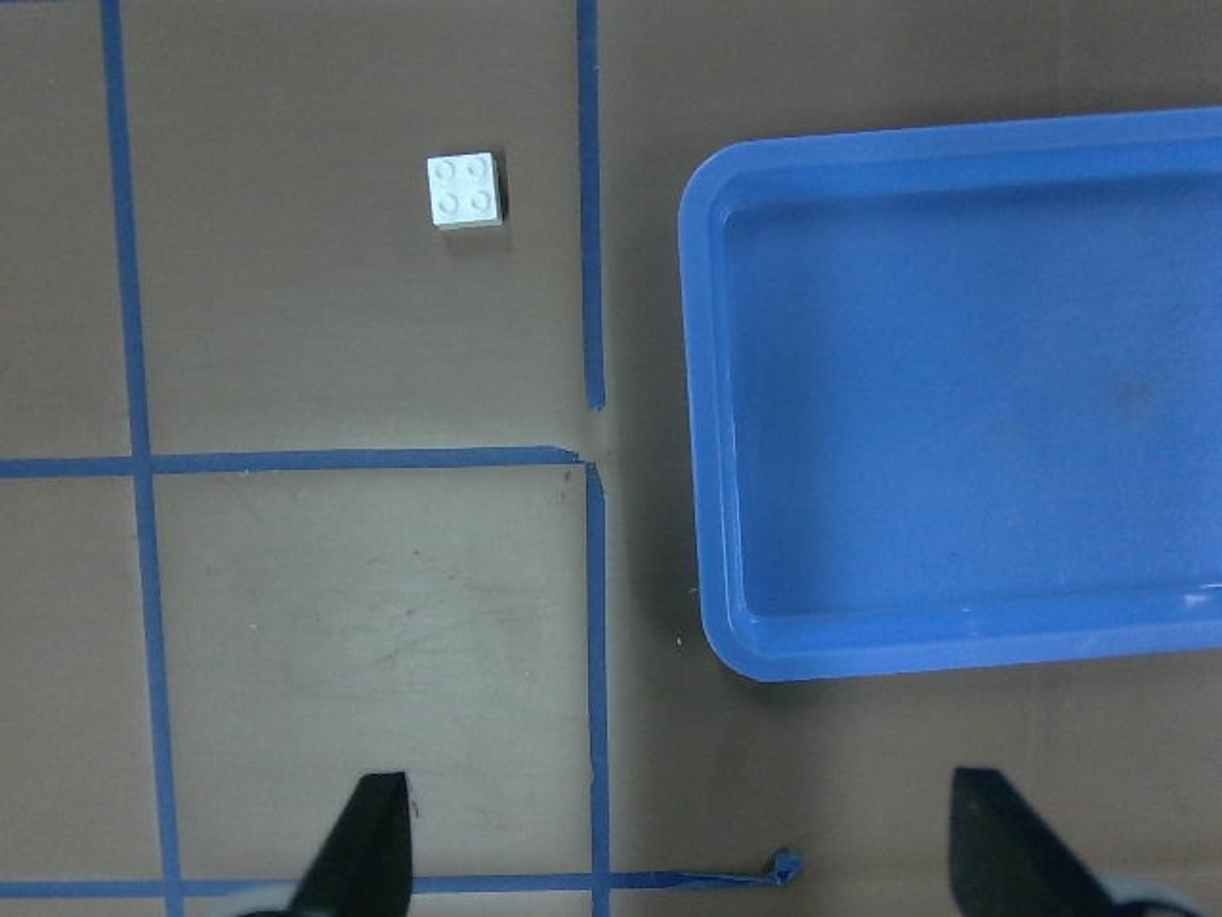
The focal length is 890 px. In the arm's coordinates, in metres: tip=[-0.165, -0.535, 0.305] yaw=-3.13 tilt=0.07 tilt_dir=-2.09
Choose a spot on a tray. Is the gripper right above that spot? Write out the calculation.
Tray: at (957, 325)
Spot straight below the gripper: (623, 540)
Gap right in the picture ≈ 0.176 m
Gap up in the picture ≈ 0.109 m
Picture right, in the arm's axes = (cos(yaw), sin(yaw)) = (cos(-3.13), sin(-3.13)) = (-1.000, -0.012)
Picture up, in the arm's axes = (-sin(yaw), cos(yaw)) = (0.012, -1.000)
Move = gap right * picture right + gap up * picture up = 0.176 * (-1.000, -0.012) + 0.109 * (0.012, -1.000) = (-0.175, -0.111) m
Goal = tip + move = (-0.165, -0.535) + (-0.175, -0.111) = (-0.340, -0.646) m
Length of the move = sqrt((-0.175)^2 + (-0.111)^2) = 0.207 m
Lined up (within 0.02 m)? 0.207 >= 0.02, so no
